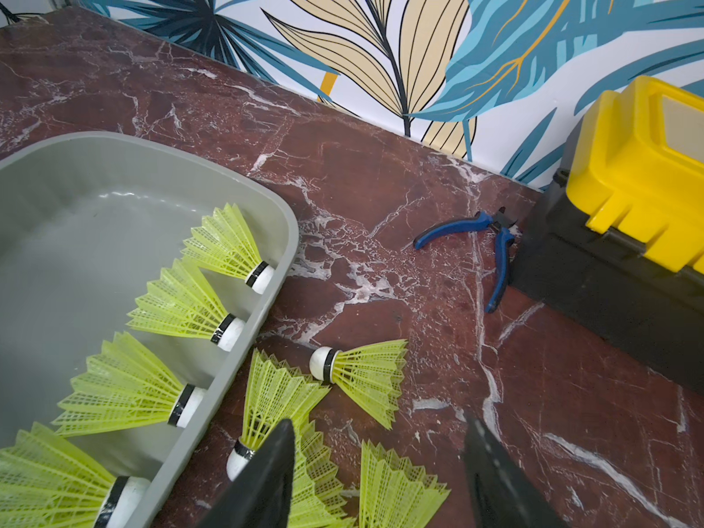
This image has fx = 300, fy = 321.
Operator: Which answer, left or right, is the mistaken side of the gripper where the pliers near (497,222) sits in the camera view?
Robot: Left
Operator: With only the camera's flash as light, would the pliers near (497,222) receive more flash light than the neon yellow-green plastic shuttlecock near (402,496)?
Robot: No
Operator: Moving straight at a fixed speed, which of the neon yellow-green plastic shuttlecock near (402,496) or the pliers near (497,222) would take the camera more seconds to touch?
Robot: The pliers
